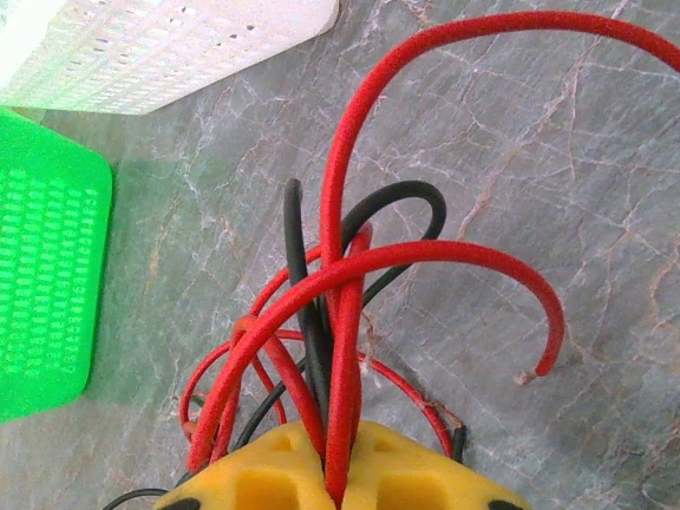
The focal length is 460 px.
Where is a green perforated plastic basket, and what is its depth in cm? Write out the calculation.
Location: (36, 190)
Edges: (36, 124), (36, 411)
Size in the image = 411 − 124 = 287 px
True size ≈ 20.1 cm
Distance from the camera = focal length × true size ÷ size in the image = 460 × 20.1 ÷ 287 = 32.2 cm
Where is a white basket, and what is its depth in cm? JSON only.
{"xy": [98, 54], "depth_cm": 19.1}
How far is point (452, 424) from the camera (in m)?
0.146
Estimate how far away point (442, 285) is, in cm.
15.4
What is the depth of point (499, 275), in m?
0.140
